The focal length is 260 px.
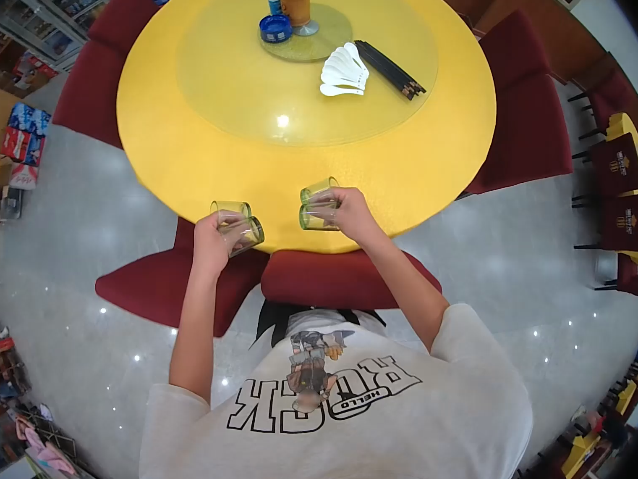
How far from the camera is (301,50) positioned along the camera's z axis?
0.689 metres

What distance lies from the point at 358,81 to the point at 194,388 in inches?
34.23

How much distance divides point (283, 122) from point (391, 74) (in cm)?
38.9

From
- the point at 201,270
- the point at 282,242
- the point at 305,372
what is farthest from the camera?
the point at 282,242

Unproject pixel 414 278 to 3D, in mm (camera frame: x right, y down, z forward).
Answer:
(155, 62, 396)

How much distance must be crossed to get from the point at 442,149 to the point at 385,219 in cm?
29.8

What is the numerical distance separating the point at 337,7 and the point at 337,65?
13.92 inches

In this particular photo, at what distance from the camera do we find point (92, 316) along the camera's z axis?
1480mm

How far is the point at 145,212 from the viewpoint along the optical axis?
1520 millimetres

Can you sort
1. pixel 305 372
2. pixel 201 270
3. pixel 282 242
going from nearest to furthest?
1. pixel 305 372
2. pixel 201 270
3. pixel 282 242

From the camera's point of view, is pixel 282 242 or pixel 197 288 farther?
pixel 282 242

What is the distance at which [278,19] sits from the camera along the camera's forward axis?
24.57 inches

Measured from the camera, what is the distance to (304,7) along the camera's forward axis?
606mm

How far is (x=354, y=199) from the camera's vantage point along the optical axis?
428 mm

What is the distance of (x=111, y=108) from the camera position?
679mm

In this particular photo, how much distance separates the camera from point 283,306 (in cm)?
57.3

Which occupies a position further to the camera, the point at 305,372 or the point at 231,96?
the point at 231,96

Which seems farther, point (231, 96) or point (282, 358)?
point (231, 96)

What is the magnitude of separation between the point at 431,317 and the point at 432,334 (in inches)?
1.50

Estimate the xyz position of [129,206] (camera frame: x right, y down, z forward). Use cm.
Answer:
(-137.1, -24.0, 149.8)

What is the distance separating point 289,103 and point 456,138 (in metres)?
0.544

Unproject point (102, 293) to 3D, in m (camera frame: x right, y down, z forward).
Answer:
(-0.583, 0.153, 0.508)

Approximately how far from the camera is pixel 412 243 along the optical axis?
61.76 inches
